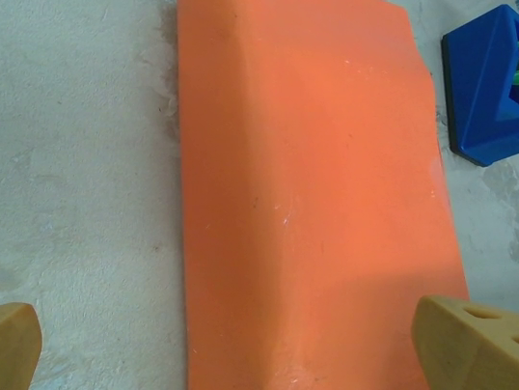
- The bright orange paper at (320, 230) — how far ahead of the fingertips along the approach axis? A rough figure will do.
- That'd be 8 cm.
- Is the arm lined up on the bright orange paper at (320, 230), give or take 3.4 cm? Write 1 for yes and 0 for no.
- 0
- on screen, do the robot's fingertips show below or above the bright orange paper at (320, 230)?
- The robot's fingertips appear below the bright orange paper at (320, 230) in the picture.
